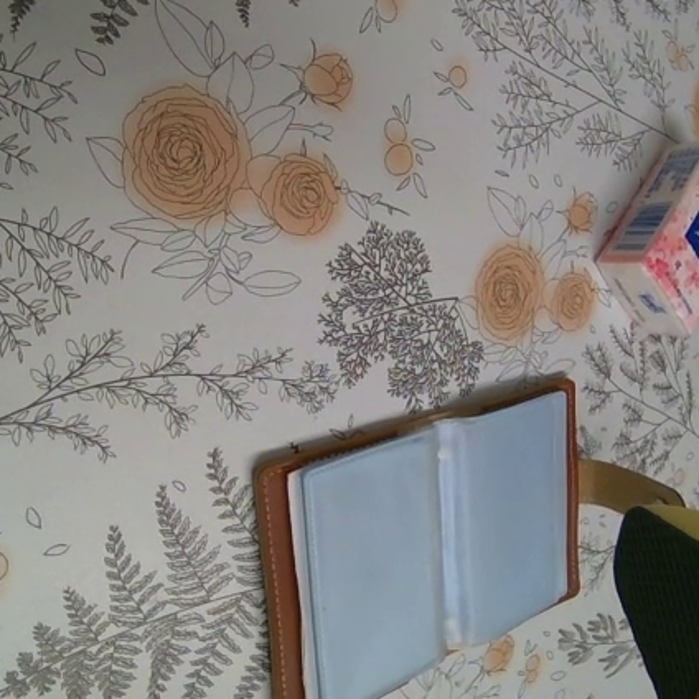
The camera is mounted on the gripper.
Relative to my fingers, the small pink packet is on my right.
The fingertips would come level with the small pink packet after a forward move of 19.1 cm.
